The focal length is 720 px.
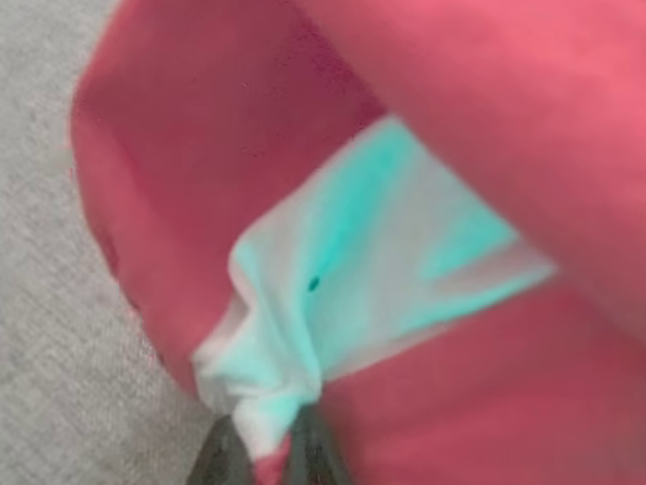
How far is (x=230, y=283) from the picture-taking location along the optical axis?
0.333ft

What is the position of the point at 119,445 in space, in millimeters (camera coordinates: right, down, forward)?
(-34, 33, 112)

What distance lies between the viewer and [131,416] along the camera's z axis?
0.117m

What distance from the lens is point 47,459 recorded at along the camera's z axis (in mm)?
110

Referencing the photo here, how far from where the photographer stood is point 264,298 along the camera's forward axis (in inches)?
3.84

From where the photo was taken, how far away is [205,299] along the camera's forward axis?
3.98 inches

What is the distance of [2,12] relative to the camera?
22.0 cm

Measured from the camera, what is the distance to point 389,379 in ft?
0.320

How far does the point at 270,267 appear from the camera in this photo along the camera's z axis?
0.099 meters

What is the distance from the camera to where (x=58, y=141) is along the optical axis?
172mm
